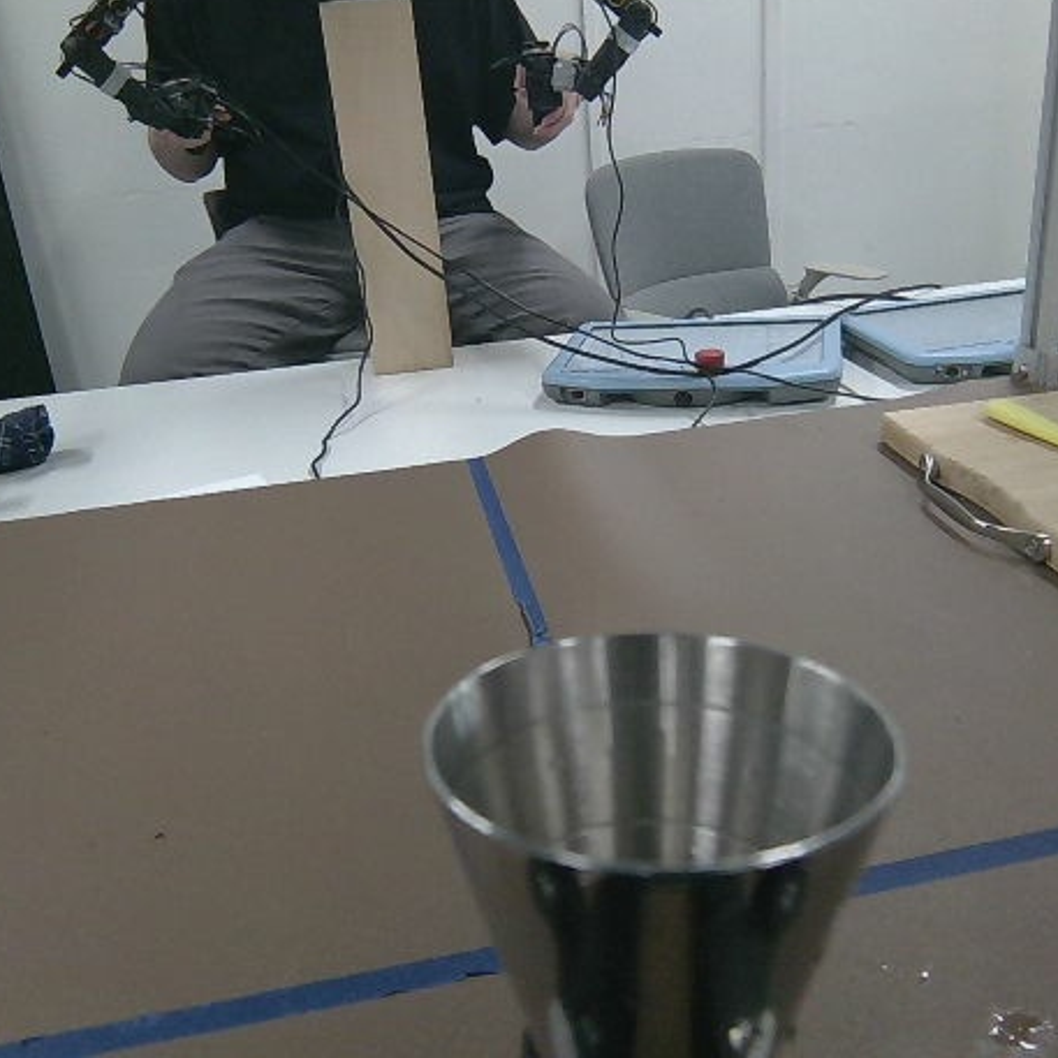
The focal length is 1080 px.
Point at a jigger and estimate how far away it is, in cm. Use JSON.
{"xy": [663, 802], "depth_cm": 22.4}
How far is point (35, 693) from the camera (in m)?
0.449
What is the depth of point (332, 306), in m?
1.484
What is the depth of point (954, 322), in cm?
115.3
